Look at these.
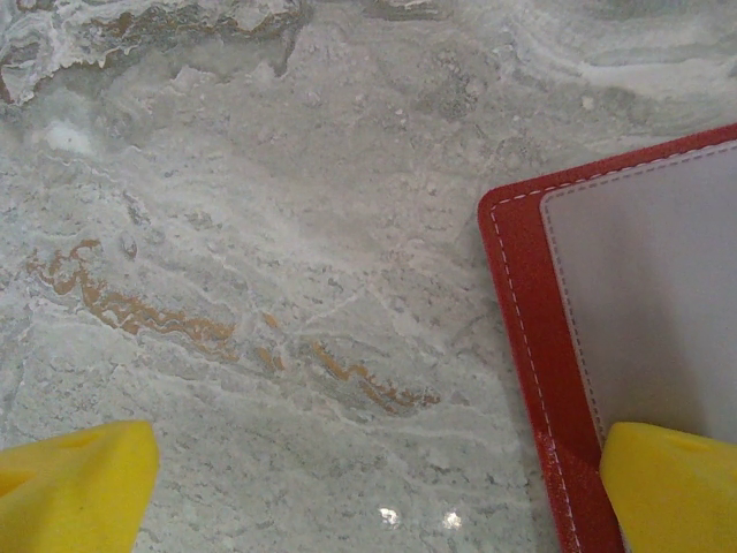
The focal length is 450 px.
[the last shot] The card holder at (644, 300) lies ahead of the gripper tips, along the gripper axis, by 1.4 cm.
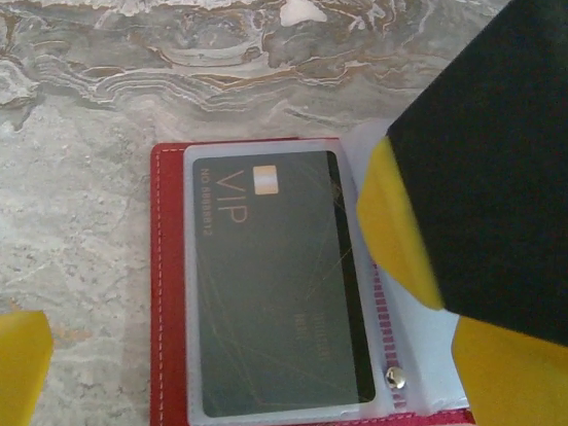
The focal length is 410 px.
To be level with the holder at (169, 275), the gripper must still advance 4.6 cm.
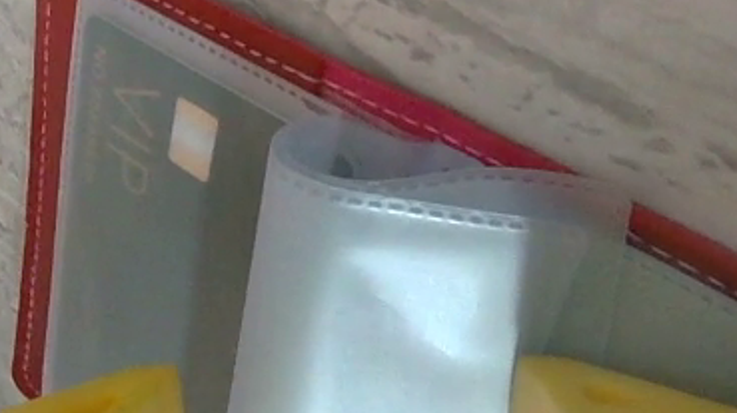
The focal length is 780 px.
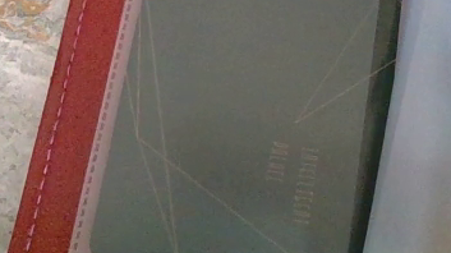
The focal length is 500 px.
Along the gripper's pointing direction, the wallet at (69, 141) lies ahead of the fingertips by 1.7 cm.
